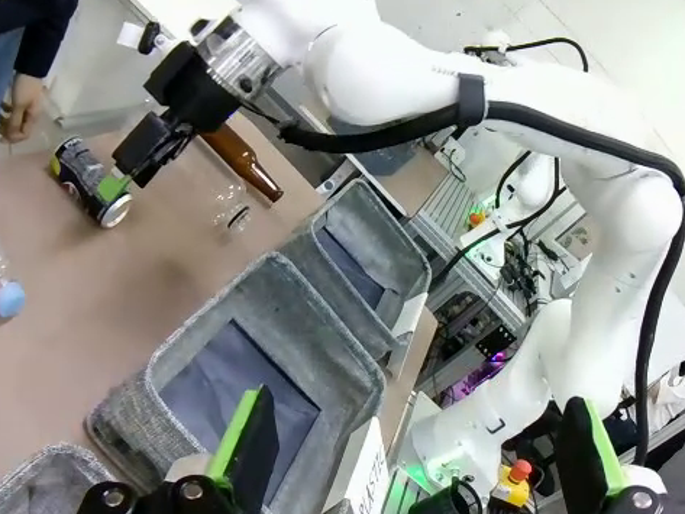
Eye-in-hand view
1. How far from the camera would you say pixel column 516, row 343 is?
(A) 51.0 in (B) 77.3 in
B
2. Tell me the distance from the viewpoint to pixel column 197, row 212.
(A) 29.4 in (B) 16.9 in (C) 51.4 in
A
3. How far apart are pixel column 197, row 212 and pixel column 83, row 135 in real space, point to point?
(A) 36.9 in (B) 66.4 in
B
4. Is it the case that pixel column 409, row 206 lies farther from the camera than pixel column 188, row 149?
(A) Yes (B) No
A
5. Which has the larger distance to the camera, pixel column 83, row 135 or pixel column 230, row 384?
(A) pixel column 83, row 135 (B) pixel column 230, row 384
A
